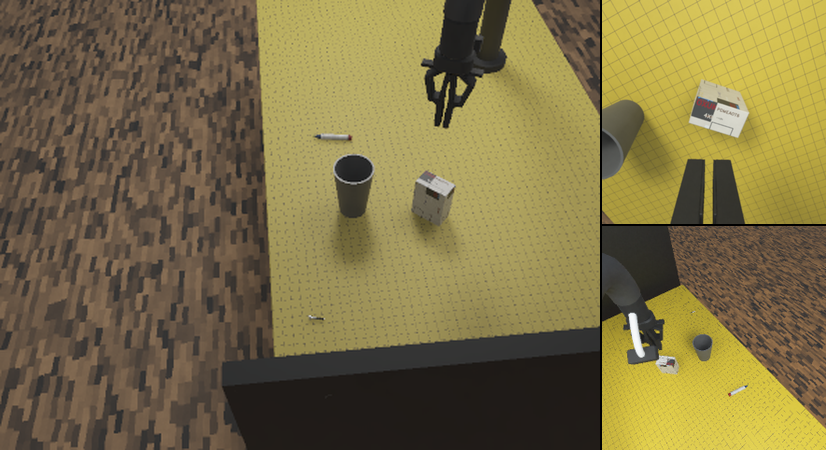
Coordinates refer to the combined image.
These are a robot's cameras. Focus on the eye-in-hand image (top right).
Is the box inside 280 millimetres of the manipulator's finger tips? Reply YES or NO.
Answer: YES
